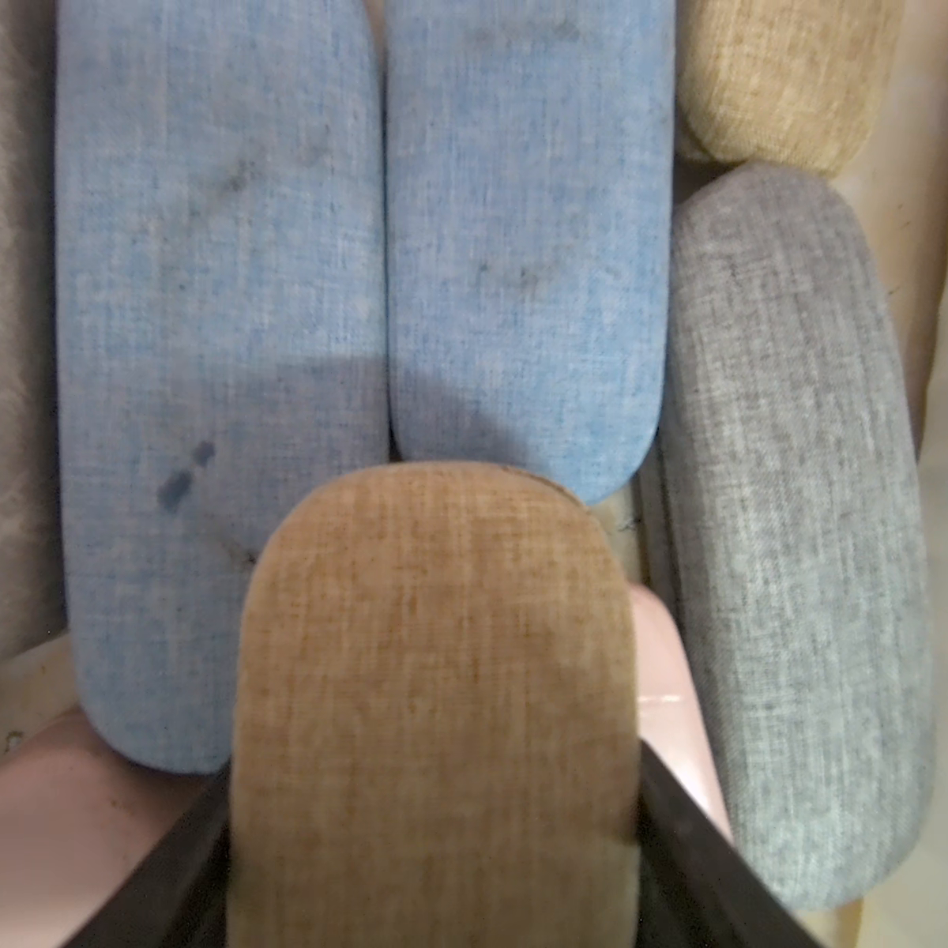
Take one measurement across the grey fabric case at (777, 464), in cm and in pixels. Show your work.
Real size ≈ 15.8 cm
Edges: (743, 168), (828, 906)
Apparent size = √((828 - 743)² + (906 - 168)²) = 743 px
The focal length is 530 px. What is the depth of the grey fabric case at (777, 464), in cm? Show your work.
Distance from the camera = focal length × real size / apparent size = 530 × 15.8 / 743 = 11.3 cm
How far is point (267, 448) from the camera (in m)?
0.097
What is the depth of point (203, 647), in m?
0.097
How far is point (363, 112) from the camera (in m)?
0.104
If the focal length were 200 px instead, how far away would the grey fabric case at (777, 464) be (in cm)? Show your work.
Distance from the camera = focal length × real size / apparent size = 200 × 15.8 / 743 = 4.3 cm
